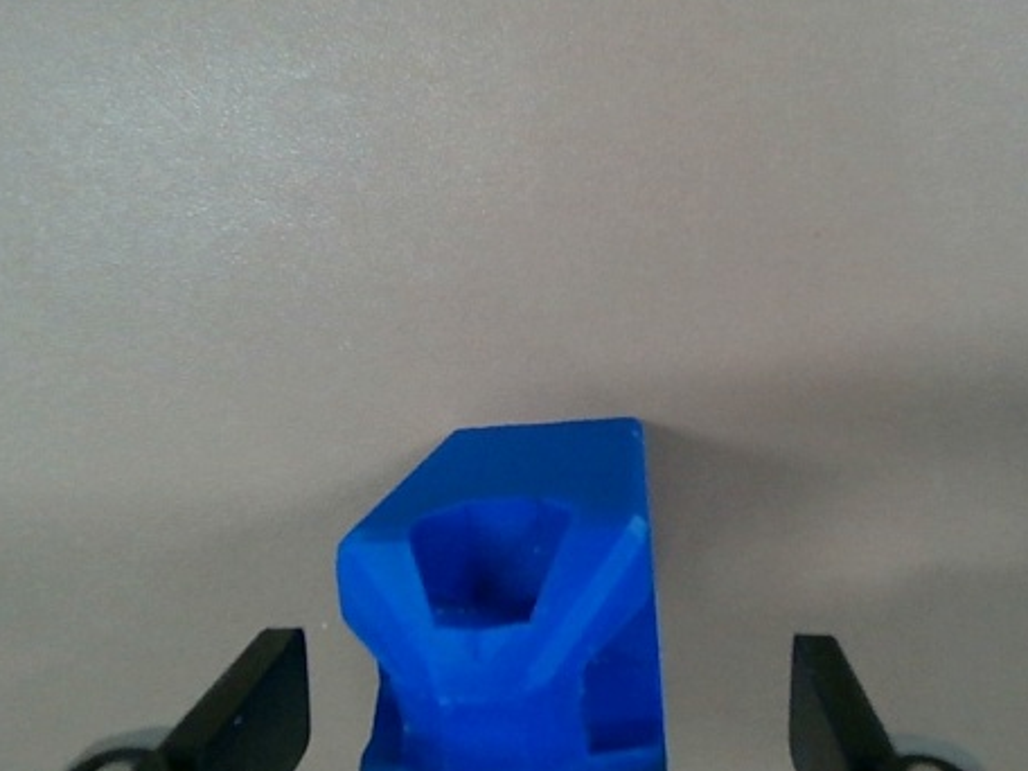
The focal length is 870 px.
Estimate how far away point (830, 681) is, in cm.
12.3
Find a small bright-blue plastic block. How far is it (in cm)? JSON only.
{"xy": [512, 625], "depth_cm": 11.9}
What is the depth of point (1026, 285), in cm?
19.6
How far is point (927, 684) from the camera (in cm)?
20.3
